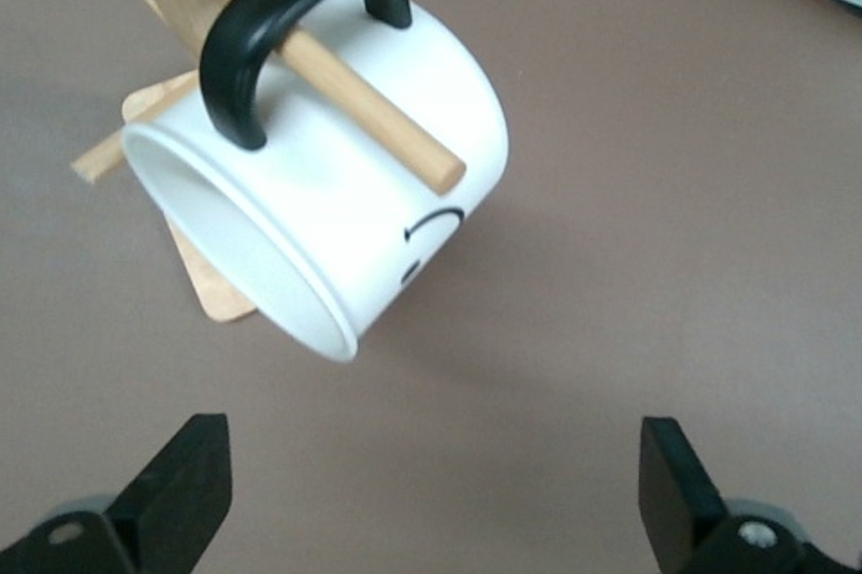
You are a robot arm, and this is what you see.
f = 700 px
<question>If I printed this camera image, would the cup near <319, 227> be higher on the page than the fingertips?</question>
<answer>Yes.</answer>
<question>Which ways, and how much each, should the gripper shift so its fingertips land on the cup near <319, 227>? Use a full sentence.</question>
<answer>Getting the fingertips onto the cup near <319, 227> requires moving 3 cm to the left, 5 cm up and 2 cm forward.</answer>
